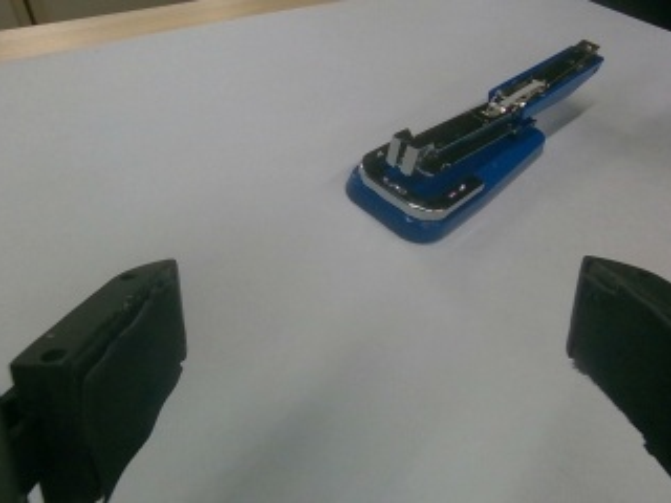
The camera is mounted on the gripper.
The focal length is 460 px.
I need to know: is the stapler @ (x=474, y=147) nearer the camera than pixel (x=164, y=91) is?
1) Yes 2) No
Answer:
1) Yes
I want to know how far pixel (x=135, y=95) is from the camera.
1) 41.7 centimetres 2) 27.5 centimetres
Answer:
2) 27.5 centimetres
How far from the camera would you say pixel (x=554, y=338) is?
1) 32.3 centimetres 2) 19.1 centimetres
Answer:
2) 19.1 centimetres
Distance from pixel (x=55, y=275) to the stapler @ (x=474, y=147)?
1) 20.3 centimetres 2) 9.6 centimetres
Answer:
1) 20.3 centimetres
